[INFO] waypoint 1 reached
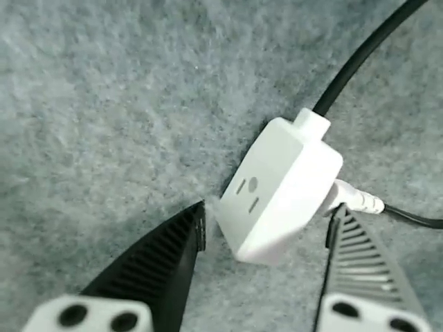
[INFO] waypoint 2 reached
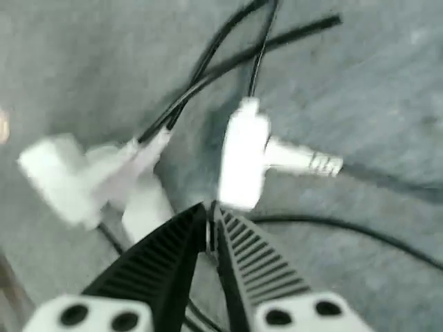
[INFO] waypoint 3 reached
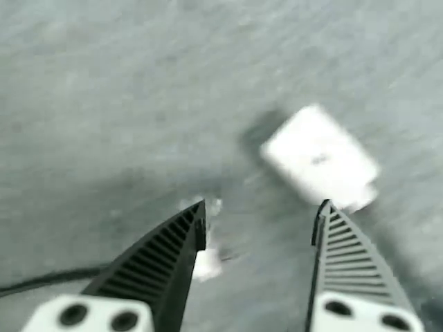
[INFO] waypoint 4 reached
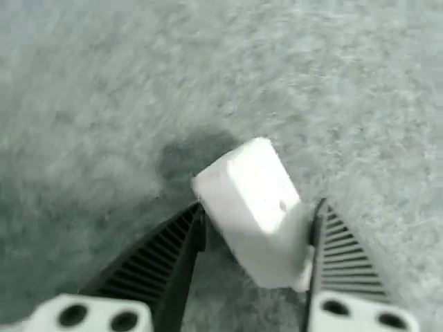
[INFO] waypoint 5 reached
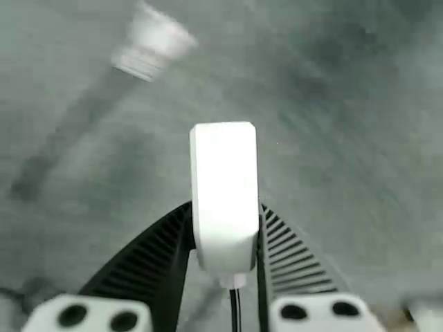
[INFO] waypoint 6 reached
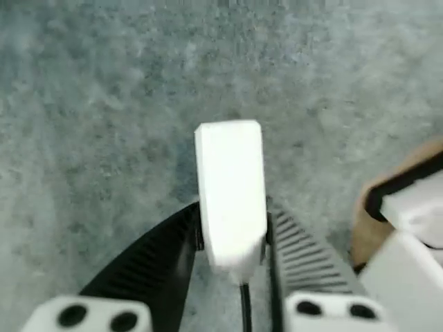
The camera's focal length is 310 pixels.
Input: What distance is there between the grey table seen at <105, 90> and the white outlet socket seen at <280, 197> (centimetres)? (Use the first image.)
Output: ~6.7cm
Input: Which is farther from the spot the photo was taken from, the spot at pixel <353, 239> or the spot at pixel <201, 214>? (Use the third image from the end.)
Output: The spot at pixel <201, 214>
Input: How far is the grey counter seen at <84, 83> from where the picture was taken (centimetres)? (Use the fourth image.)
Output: ~12.5cm
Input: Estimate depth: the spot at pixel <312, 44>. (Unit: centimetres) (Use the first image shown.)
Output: ~10.3cm
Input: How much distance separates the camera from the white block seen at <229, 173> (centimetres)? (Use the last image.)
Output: ~10.8cm
